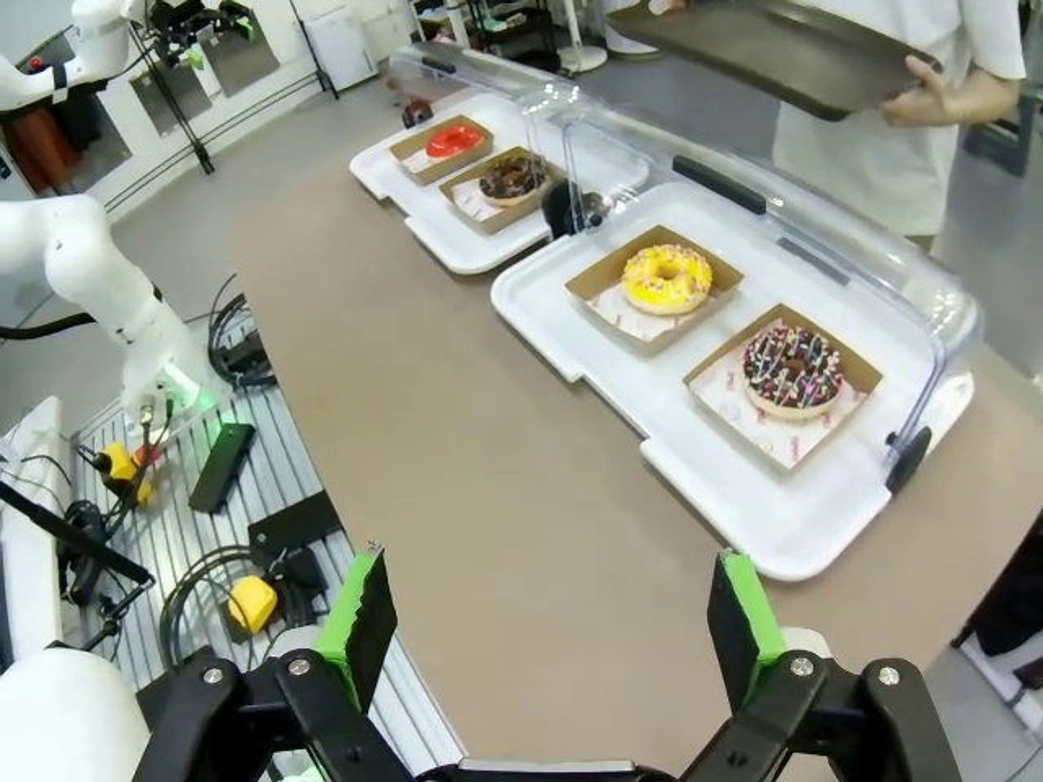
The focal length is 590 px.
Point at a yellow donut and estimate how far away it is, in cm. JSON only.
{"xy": [668, 277], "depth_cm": 61.2}
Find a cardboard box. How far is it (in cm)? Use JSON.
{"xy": [595, 285], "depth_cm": 63.3}
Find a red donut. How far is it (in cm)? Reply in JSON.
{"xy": [453, 139], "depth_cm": 87.8}
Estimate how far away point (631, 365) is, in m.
0.569
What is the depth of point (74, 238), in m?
0.635
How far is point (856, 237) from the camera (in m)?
0.359
